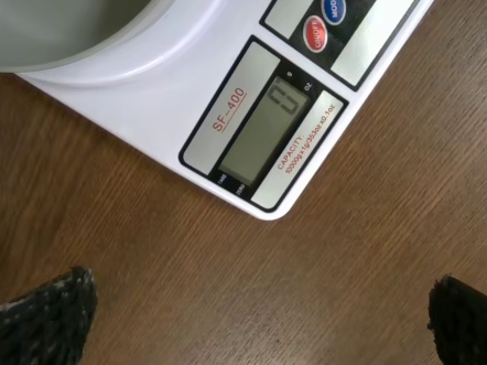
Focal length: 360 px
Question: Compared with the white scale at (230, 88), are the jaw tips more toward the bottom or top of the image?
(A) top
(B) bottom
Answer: B

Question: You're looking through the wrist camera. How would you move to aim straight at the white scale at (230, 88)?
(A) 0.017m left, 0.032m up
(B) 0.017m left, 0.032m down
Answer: A

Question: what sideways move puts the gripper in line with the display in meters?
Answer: 0.004m right

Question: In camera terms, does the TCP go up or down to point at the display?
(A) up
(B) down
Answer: A

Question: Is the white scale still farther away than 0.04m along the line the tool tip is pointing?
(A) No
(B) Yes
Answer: B

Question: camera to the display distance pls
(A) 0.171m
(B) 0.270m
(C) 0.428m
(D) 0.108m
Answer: A

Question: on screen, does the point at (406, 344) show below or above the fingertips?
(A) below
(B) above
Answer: A

